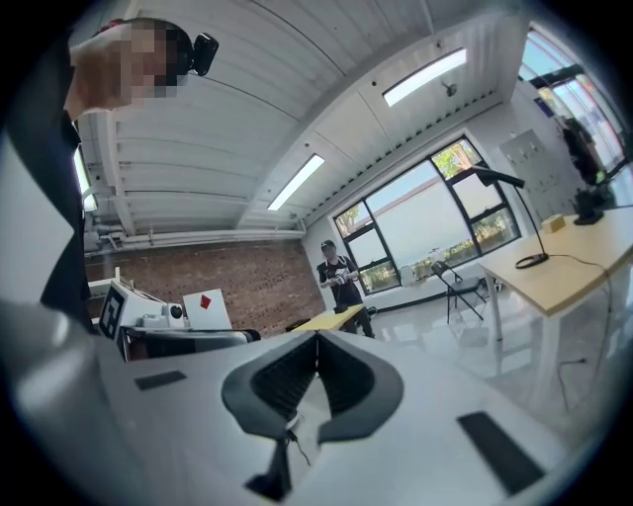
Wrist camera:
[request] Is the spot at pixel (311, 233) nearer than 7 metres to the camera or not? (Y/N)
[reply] Y
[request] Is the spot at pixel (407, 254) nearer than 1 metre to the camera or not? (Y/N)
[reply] N
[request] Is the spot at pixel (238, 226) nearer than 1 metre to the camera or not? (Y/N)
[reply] N
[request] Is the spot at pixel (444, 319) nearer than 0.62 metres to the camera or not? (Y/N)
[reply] N
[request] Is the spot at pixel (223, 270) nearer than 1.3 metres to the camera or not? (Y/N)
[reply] N
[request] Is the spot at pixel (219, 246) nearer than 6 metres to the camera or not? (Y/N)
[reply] Y
